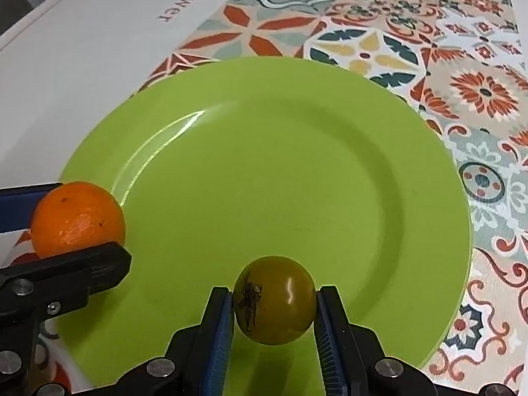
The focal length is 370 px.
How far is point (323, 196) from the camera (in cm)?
19.5
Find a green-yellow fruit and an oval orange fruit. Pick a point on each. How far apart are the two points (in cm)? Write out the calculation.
Green-yellow fruit: at (273, 298), depth ≈ 10.9 cm
Oval orange fruit: at (75, 216), depth ≈ 12.7 cm
Difference across the image ≈ 7.9 cm
Depth difference = 12.7 - 10.9 = 1.8 cm
Distance = √(difference across the image² + depth difference²) = √(7.9² + 1.8²) = 8.1 cm
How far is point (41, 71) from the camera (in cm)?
30.0
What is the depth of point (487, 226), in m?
0.187
